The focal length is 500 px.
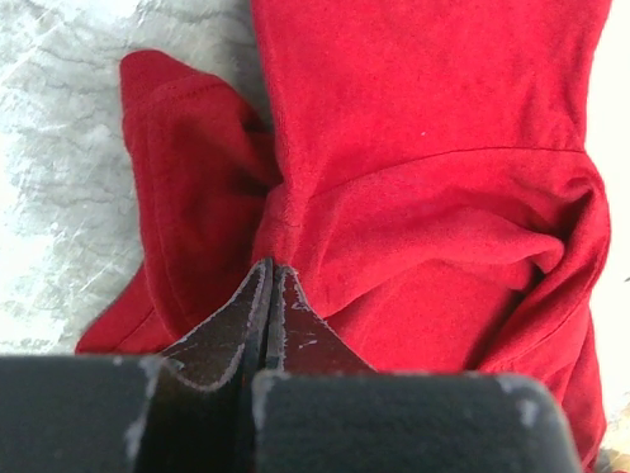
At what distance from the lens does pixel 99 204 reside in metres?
0.189

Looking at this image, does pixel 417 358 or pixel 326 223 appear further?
pixel 417 358

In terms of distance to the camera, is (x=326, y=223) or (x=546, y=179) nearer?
(x=326, y=223)

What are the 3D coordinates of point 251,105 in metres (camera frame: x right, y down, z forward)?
(-0.025, -0.052, 0.195)

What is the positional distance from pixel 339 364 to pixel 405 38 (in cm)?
17.3

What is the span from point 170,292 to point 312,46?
112 millimetres

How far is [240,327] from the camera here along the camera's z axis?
0.094m

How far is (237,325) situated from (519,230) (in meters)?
0.213

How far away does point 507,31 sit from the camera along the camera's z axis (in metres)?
0.232

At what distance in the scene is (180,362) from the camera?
0.249ft

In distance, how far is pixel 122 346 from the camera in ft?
0.690

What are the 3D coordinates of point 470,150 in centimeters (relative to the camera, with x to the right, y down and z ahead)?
(7.6, -4.2, 24.3)

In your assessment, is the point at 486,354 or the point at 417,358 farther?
the point at 486,354

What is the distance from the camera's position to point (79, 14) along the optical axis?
160 millimetres

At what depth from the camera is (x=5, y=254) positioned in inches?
7.15

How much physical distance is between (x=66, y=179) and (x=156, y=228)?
0.124ft

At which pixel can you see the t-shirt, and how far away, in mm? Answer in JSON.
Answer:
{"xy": [425, 98], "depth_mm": 224}

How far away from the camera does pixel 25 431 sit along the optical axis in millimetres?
30
